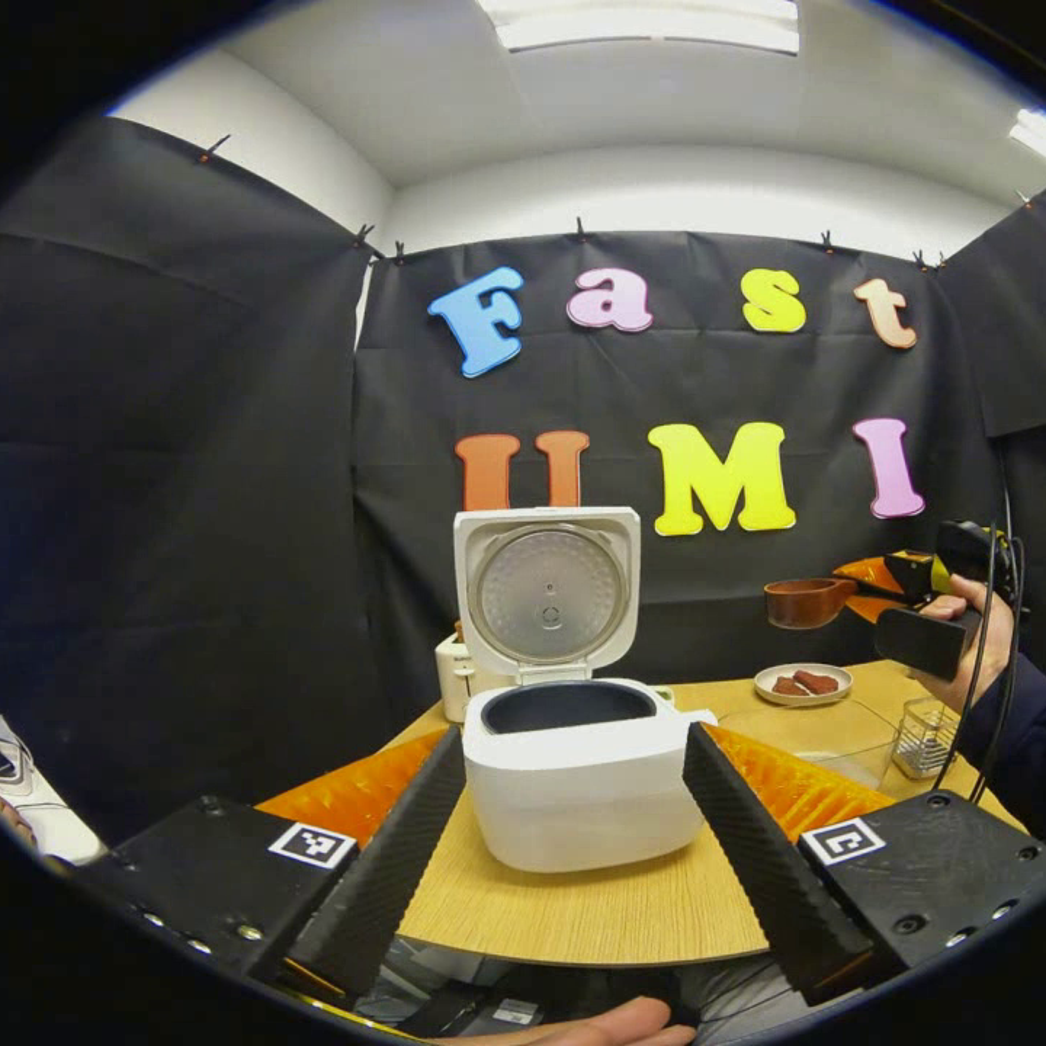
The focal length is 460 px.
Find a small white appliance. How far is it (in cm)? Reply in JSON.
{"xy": [573, 738], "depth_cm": 32.0}
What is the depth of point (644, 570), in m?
0.985
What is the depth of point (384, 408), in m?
0.993
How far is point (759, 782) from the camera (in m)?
0.099
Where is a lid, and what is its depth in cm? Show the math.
Location: (548, 561)
Endpoints: (458, 598), (638, 589)
Span in pixels = sqrt((638 - 458)**2 + (598 - 589)**2) = 180 px
True span ~ 21.8 cm
Depth = focal length * true span / span in pixels = 460 * 21.8 / 180 = 55.7 cm
